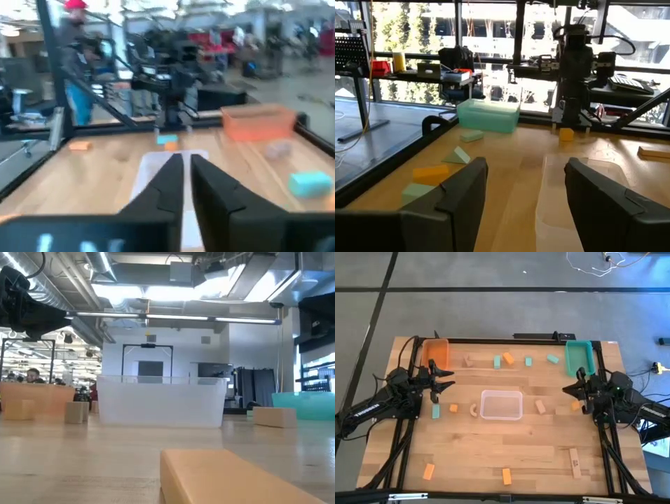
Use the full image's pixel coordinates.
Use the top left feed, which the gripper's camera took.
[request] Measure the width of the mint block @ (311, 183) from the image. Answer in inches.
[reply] ~1.9 inches
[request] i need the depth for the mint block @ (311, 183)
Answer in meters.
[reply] ~0.399 meters
